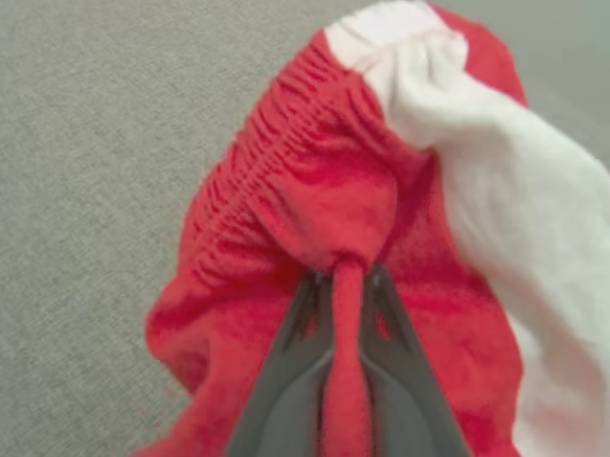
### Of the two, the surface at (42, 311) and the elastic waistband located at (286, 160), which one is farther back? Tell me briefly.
The surface at (42, 311) sits farther back.

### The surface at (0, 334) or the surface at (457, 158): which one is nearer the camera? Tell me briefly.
The closer one is the surface at (457, 158).

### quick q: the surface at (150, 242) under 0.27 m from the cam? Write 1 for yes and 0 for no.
1

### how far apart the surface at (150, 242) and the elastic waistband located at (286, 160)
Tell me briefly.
Around 0.120 m, point to point.

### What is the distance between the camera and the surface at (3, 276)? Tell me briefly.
Close to 0.186 m.

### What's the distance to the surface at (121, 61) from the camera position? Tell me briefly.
Depth: 0.274 m.

